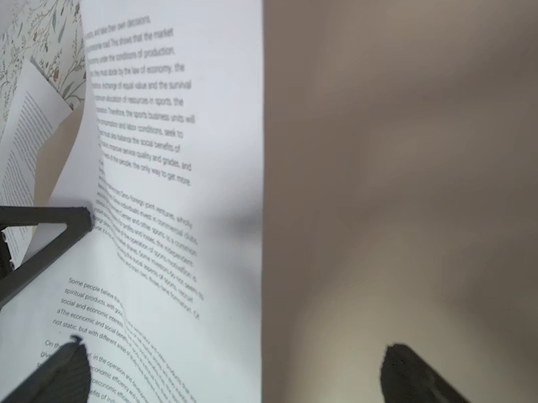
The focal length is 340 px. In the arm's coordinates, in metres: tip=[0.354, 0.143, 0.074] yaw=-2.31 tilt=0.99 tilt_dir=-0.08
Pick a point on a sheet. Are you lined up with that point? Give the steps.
Sheet: pixel (154, 287)
Where the gripper would land if lowered straight down: (332, 331)
Offset right in the image ≈ -0.078 m
Offset up in the image ≈ 0.014 m
Image right, in the arm's axes = (cos(yaw), sin(yaw)) = (cos(-2.31), sin(-2.31)) = (-0.674, -0.739)
Image up, in the arm's axes = (-sin(yaw), cos(yaw)) = (0.739, -0.674)
Move = offset right · image right + offset up · image up = -0.078 · (-0.674, -0.739) + 0.014 · (0.739, -0.674) = (0.063, 0.048) m
Target = tip + move = (0.354, 0.143) + (0.063, 0.048) = (0.417, 0.191) m
Length of the move = √(0.063² + 0.048²) = 0.079 m
Lined up (within 0.02 m)? 0.079 ≥ 0.02, so no
